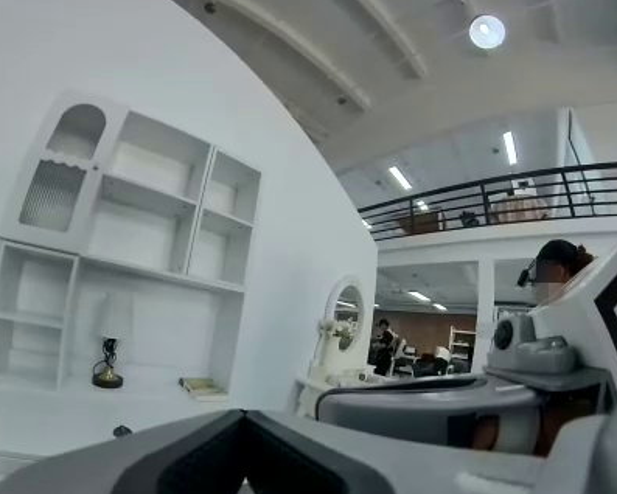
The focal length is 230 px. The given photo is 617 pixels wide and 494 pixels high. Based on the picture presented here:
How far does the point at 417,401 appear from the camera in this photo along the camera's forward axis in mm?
92

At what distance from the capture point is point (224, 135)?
4.393 feet

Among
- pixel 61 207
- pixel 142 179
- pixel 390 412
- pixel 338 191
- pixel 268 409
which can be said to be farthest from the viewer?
pixel 338 191

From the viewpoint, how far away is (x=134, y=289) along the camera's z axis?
848mm

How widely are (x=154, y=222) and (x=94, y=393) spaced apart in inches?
31.56

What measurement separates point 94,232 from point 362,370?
2082mm

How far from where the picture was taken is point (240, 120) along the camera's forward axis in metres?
1.450

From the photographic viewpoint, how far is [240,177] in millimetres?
1229

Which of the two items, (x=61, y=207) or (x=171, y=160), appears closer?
(x=61, y=207)

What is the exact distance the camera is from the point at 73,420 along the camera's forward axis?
316 mm

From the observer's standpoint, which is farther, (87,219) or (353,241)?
(353,241)

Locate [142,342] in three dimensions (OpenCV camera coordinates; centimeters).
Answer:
(-74.3, 42.1, 82.2)

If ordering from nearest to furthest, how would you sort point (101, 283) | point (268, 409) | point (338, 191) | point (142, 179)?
point (101, 283)
point (142, 179)
point (268, 409)
point (338, 191)

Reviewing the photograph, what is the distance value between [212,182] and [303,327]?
3.640 ft

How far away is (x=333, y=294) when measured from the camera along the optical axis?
6.105ft

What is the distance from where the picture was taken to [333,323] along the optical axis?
1.634 meters

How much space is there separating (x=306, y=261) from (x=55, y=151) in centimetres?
152.7

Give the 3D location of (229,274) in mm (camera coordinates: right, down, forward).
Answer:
(-392, 131, 1126)

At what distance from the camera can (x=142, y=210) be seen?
929 millimetres

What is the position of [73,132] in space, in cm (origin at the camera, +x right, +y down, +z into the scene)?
(-80.5, -48.6, 57.4)

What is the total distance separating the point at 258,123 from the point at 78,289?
149.2cm

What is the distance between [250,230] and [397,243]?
360.3cm

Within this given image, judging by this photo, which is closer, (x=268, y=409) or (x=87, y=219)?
(x=87, y=219)
